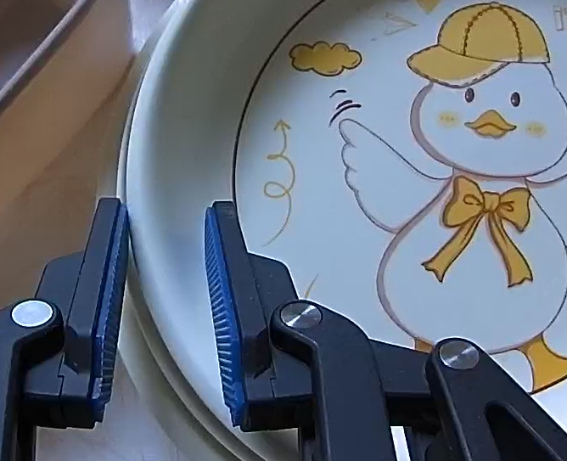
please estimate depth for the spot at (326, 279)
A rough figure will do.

approx. 136 millimeters

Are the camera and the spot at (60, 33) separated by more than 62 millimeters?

yes

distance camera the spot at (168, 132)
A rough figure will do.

approx. 129 millimeters

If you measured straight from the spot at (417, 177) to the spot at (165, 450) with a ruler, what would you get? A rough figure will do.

approx. 108 millimeters

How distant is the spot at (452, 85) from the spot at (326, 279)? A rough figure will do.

approx. 64 millimeters

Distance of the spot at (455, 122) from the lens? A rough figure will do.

approx. 138 millimeters

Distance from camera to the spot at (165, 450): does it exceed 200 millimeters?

no

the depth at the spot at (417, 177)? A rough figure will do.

approx. 138 millimeters

